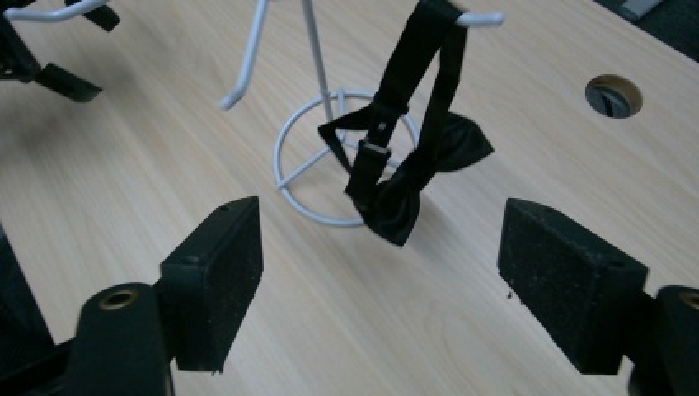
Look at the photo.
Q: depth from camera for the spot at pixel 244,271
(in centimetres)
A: around 8.5 centimetres
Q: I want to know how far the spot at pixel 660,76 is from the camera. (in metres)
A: around 0.339 metres
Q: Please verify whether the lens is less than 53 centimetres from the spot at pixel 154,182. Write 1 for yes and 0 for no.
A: 1
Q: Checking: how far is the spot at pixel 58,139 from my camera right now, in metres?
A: around 0.367 metres
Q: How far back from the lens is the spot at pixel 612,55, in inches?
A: around 13.8 inches
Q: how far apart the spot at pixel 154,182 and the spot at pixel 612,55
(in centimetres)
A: around 46.4 centimetres
